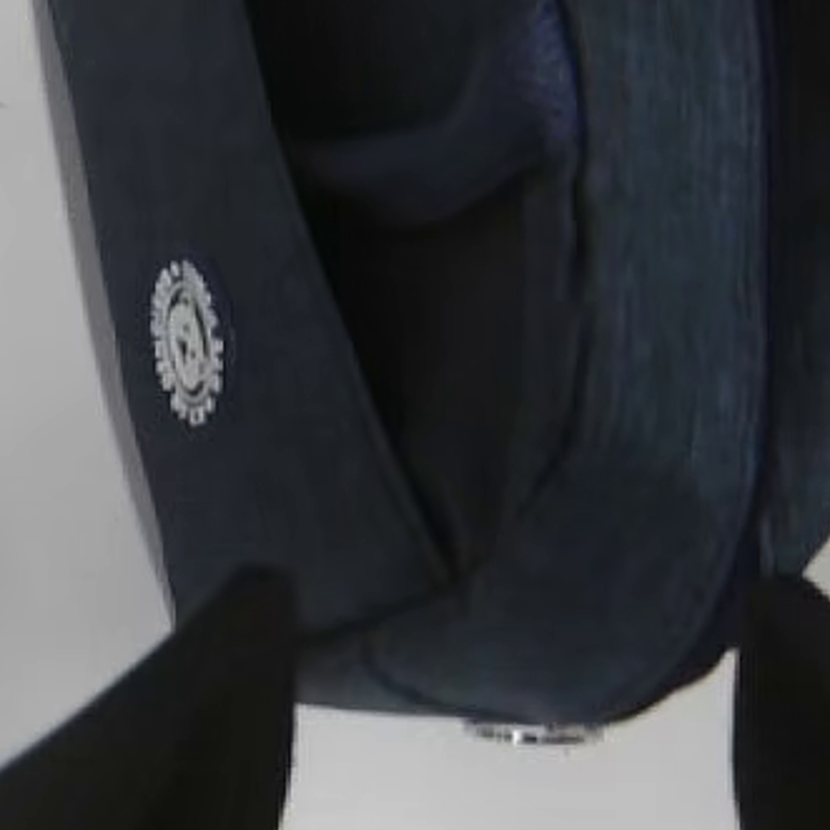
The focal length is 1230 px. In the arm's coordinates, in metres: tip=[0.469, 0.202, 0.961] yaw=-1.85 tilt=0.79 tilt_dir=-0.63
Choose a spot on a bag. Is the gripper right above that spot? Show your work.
Bag: at (522, 191)
Spot straight below the gripper: (228, 726)
Error right in the image ≈ 0.014 m
Error up in the image ≈ 0.071 m
Image right, in the arm's axes = (cos(yaw), sin(yaw)) = (cos(-1.85), sin(-1.85)) = (-0.276, -0.961)
Image up, in the arm's axes = (-sin(yaw), cos(yaw)) = (0.961, -0.276)
Move = error right × image right + error up × image up = 0.014 × (-0.276, -0.961) + 0.071 × (0.961, -0.276) = (0.064, -0.033) m
Target = tip + move = (0.469, 0.202) + (0.064, -0.033) = (0.533, 0.169) m
Distance to move = √(0.064² + (-0.033)²) = 0.072 m
Lined up (within 0.02 m)? 0.072 ≥ 0.02, so no
